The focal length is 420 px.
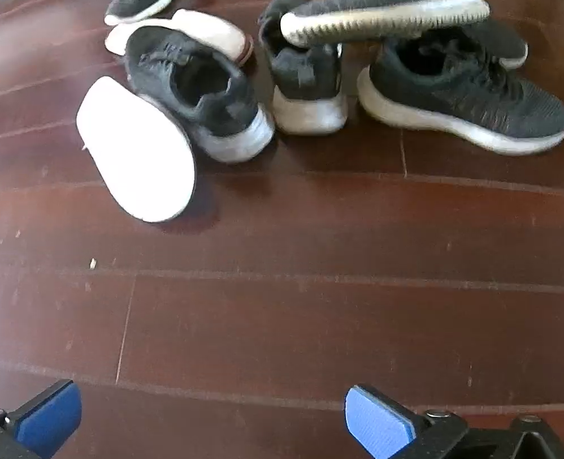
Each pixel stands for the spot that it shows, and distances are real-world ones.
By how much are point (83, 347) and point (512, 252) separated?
1.558 ft

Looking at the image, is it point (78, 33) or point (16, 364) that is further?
point (78, 33)

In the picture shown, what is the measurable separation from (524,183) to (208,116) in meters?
0.367

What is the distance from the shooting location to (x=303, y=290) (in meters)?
0.411

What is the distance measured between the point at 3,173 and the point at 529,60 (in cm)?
82.6

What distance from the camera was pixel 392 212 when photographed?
17.28 inches

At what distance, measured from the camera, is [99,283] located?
43.8cm

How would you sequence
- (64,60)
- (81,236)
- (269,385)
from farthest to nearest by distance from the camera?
(64,60) → (81,236) → (269,385)

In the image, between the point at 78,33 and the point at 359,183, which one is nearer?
the point at 359,183

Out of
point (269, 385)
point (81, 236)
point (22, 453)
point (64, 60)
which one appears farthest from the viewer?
point (64, 60)

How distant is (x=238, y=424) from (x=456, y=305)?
0.239 meters

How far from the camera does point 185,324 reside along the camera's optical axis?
1.336 feet

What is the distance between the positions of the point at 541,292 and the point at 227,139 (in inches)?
14.82

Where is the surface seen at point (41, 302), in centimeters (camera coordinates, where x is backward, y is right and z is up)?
(-43.6, -28.3, -8.0)

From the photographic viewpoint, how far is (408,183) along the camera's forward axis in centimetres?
45.3

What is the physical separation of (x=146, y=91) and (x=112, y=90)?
67 millimetres

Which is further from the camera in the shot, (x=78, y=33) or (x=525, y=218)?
(x=78, y=33)

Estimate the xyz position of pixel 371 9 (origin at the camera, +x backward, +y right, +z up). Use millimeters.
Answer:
(-381, 96, 223)

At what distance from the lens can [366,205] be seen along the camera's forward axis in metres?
0.446

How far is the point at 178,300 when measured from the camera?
41.9cm

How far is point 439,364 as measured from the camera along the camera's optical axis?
364 millimetres

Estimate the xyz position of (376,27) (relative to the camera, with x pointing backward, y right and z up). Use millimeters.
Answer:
(-387, 101, 205)

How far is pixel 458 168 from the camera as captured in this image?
457 mm
